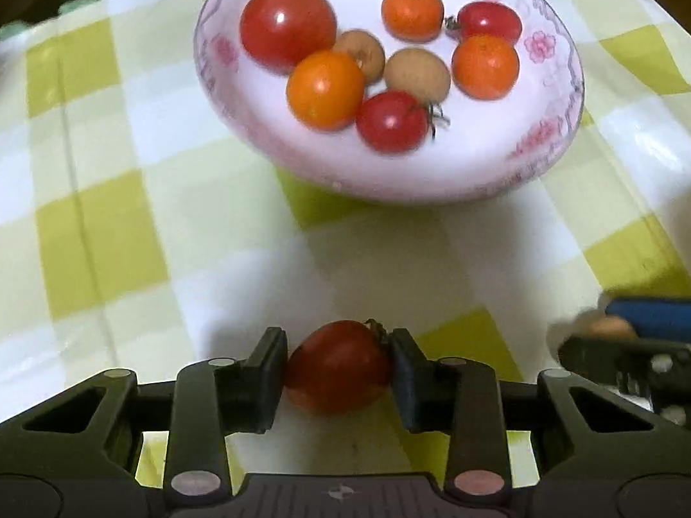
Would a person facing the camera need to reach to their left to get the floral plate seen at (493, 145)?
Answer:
yes
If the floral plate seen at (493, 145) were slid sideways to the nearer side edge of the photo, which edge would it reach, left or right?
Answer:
right
